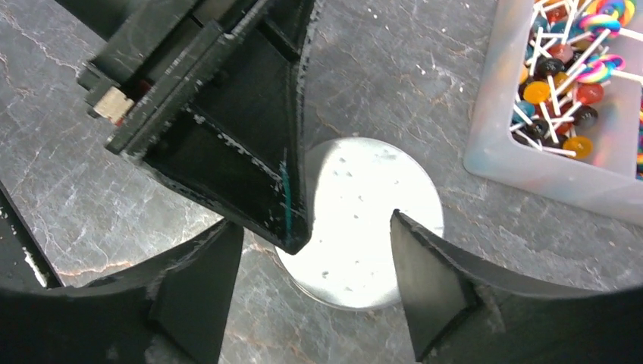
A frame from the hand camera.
left/right shift for the round grey metal lid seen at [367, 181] - Right: 2.4 centimeters.
camera depth of the round grey metal lid - 15.7 centimeters.
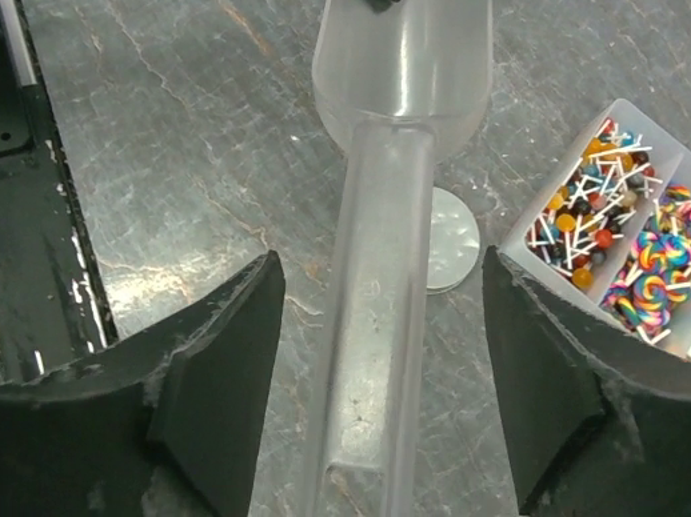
left/right shift for the translucent scoop - Right: 0.7 centimeters.
camera depth of the translucent scoop - 20.1 centimeters.
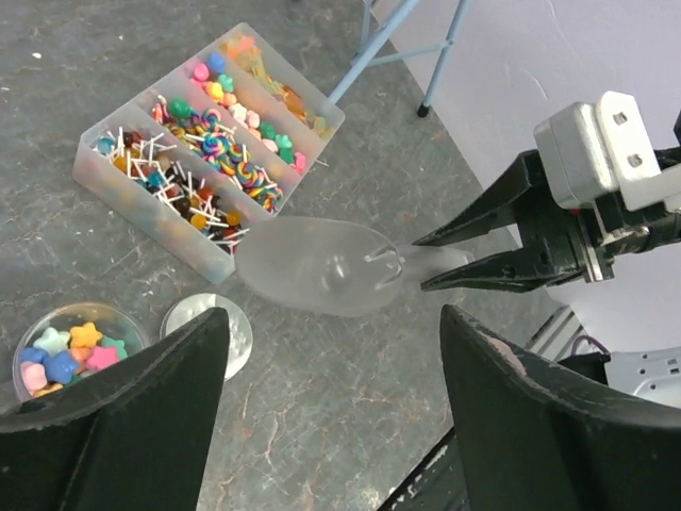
left/right shift for the translucent scoop - Left: 0.9 centimeters.
camera depth of the translucent scoop - 28.5 centimeters.
